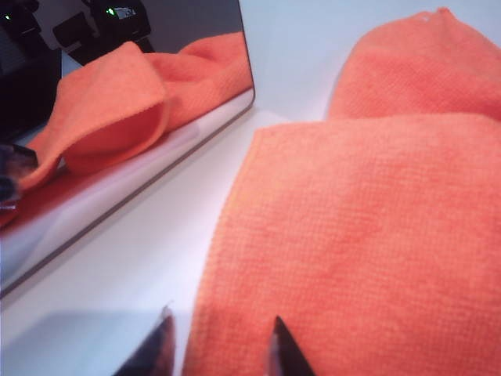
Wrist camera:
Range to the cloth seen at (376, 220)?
10.6 cm

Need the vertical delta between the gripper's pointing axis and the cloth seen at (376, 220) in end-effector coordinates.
2.0 cm up

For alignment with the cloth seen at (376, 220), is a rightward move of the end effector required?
Yes

